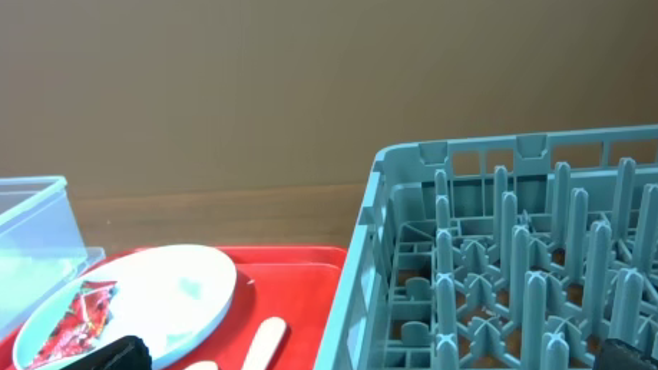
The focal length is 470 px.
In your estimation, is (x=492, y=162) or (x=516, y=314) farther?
(x=492, y=162)

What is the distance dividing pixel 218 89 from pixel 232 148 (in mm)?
84

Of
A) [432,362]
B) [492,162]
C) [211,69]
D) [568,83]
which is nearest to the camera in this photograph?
[432,362]

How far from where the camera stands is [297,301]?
0.423 m

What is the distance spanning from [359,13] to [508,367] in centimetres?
42.9

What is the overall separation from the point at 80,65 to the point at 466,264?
0.579 metres

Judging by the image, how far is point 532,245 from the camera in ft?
1.287

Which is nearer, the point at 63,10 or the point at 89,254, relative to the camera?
the point at 89,254

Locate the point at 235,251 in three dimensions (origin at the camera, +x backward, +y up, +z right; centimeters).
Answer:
(-50.4, -7.1, -9.7)

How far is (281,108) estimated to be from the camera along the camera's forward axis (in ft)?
2.082

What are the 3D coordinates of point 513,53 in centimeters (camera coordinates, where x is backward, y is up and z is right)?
(-54.5, 15.9, 22.4)

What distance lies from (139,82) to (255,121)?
16.7 cm

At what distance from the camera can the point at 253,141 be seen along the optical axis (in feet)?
2.175

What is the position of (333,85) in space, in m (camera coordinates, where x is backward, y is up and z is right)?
(-0.607, 0.129, 0.007)

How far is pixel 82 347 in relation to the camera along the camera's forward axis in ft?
1.274

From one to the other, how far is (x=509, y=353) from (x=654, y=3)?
43.9 centimetres

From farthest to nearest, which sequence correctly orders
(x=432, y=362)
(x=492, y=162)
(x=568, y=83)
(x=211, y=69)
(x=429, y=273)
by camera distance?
(x=211, y=69) → (x=568, y=83) → (x=492, y=162) → (x=429, y=273) → (x=432, y=362)

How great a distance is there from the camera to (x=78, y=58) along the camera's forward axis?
2.177 feet

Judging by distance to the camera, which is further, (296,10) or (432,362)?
(296,10)

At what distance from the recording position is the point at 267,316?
1.349 ft

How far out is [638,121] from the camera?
545mm

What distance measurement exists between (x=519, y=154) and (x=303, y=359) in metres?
0.280

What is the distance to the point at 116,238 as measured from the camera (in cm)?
61.5
